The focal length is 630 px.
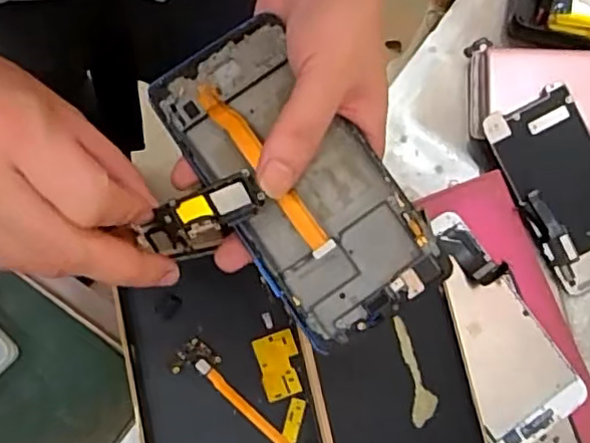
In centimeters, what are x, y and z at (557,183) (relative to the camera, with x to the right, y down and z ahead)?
(18.6, -2.6, 44.5)

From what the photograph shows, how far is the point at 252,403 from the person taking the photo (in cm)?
37.9

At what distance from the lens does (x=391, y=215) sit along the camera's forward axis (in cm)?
29.6

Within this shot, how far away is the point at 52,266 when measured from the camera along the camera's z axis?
0.848 ft

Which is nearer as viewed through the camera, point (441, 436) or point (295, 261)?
point (295, 261)

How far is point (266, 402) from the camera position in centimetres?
38.0

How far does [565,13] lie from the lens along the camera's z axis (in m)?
0.46

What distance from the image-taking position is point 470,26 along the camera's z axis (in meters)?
0.49

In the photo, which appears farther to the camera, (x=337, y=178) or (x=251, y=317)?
(x=251, y=317)

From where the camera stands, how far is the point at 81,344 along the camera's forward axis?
17.86 inches

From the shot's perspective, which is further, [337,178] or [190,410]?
[190,410]

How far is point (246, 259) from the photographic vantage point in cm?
29.8

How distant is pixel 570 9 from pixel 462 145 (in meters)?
0.12

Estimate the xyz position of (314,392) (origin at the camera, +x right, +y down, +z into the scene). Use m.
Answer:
(0.012, 0.101, 0.370)

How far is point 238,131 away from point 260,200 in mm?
40

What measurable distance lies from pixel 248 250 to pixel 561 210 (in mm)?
256

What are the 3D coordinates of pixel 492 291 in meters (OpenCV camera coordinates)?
(0.132, 0.048, 0.419)

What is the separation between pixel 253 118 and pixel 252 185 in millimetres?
42

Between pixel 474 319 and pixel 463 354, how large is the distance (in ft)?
0.08

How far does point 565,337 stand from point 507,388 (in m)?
0.06

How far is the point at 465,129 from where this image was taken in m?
0.47
